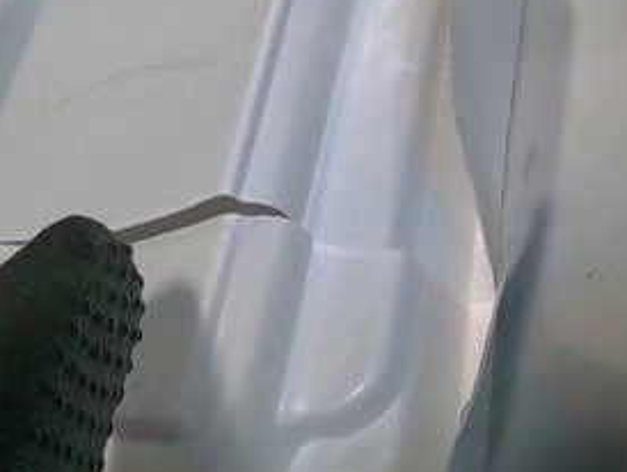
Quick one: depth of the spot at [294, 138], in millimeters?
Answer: 134 millimeters
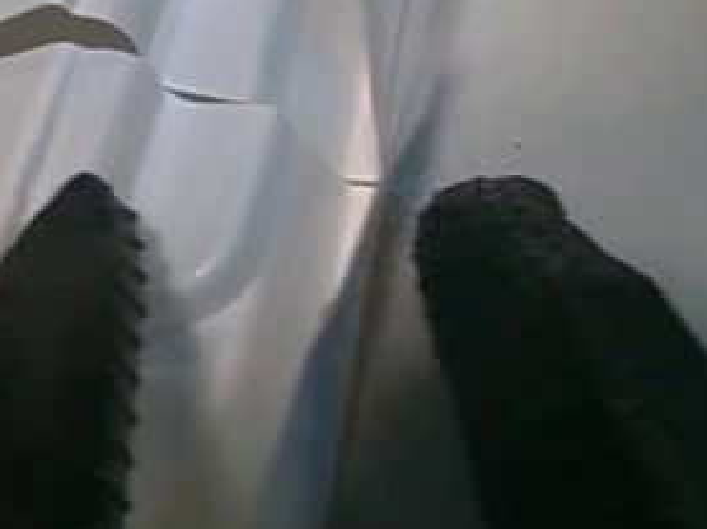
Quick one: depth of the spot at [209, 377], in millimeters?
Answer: 103 millimeters
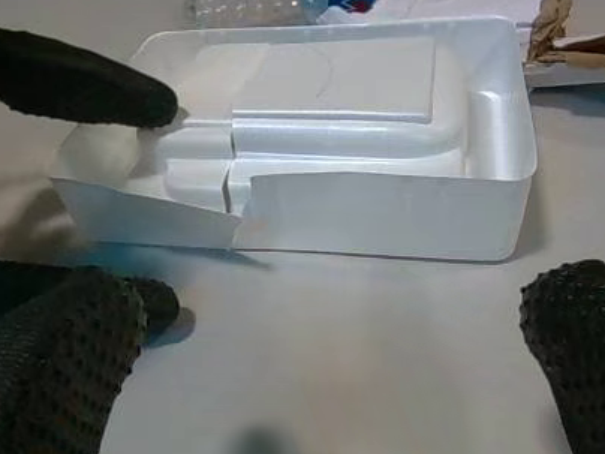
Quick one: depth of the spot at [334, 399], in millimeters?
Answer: 150 millimeters
